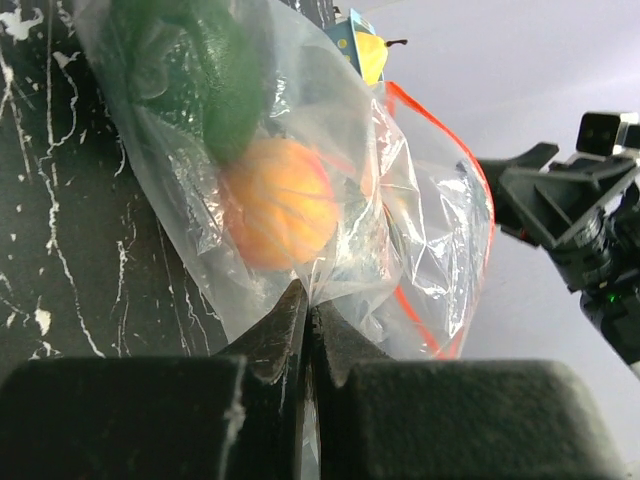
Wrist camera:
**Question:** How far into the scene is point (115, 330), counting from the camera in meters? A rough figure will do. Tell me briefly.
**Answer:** 0.17m from the camera.

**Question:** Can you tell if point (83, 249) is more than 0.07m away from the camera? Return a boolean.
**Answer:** True

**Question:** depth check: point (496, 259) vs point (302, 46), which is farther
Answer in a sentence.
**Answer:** Point (496, 259) is the farther one.

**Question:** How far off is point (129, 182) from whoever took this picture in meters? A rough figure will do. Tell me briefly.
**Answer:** 0.19m from the camera.

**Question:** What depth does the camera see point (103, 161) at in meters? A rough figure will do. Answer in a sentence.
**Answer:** That's 0.17m.

